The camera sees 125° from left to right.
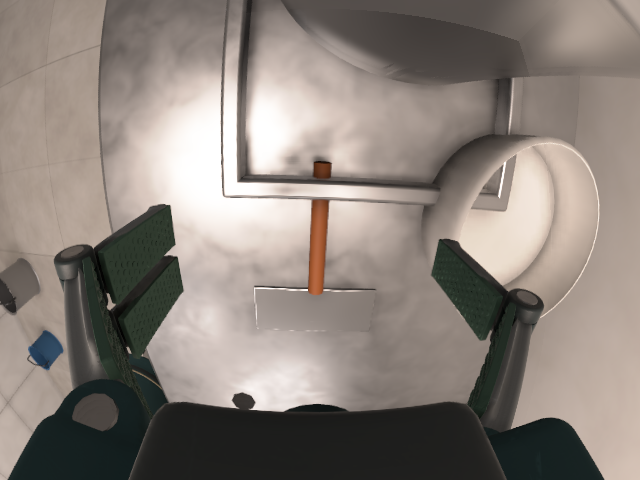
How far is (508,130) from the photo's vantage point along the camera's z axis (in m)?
0.310

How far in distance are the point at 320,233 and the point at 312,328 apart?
167 millimetres

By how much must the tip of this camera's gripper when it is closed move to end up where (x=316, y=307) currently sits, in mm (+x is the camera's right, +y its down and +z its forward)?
(3, 91, 255)

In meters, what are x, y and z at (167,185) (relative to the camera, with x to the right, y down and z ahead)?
(-0.206, -0.074, 0.357)

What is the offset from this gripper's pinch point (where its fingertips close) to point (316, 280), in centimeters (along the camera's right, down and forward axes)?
(0.3, 4.6, 21.9)

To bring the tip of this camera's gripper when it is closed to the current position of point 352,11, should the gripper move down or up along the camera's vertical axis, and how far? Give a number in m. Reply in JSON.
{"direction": "up", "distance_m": 0.160}

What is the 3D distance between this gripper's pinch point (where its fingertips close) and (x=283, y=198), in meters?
0.176

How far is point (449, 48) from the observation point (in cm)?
14.4

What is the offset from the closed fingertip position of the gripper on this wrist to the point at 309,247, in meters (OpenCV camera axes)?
(-0.006, 0.001, 0.224)

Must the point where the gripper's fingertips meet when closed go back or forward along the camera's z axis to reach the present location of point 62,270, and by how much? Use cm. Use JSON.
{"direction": "back", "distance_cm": 9.1}

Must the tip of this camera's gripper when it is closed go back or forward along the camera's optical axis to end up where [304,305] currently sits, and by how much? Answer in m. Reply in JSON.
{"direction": "forward", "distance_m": 0.253}

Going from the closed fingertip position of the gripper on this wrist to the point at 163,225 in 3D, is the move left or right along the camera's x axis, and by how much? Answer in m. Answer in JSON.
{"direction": "left", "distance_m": 0.081}

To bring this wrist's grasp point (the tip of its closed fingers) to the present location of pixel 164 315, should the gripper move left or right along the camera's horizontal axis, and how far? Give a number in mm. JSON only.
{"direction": "left", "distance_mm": 83}

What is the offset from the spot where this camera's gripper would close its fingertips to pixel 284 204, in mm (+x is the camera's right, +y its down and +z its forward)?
(-37, -55, 199)

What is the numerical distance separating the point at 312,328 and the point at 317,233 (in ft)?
0.547

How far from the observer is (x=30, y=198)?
4.003 feet

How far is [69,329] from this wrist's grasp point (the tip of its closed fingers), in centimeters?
13.2

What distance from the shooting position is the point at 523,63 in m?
0.122

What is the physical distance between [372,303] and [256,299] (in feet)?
0.568

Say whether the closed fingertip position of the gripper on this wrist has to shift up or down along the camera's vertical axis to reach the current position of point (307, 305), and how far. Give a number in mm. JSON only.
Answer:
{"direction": "down", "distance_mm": 88}
